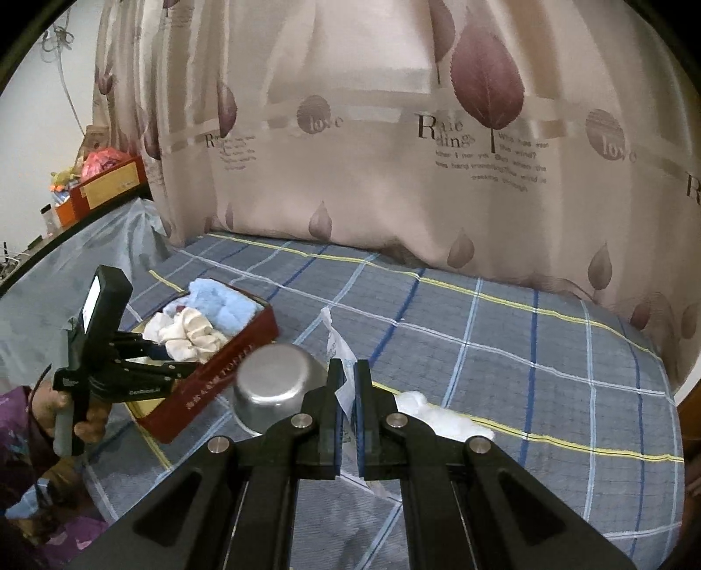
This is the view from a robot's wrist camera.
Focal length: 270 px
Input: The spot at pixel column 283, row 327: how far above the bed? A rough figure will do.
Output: It's 0 cm up.
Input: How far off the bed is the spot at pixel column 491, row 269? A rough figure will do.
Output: Its height is 3 cm.
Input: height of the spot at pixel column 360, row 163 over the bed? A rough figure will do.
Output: Its height is 18 cm.
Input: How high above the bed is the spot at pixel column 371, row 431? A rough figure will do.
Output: It's 18 cm up.
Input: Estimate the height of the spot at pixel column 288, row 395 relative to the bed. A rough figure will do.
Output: Its height is 4 cm.
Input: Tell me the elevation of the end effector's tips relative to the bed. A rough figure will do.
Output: I'd estimate 15 cm.
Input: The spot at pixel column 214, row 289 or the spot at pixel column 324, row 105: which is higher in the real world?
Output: The spot at pixel column 324, row 105 is higher.
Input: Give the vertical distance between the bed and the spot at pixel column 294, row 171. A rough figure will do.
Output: Its height is 17 cm.
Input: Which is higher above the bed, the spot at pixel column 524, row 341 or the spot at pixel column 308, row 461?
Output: The spot at pixel column 308, row 461 is higher.
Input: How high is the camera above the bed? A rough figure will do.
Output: It's 26 cm up.
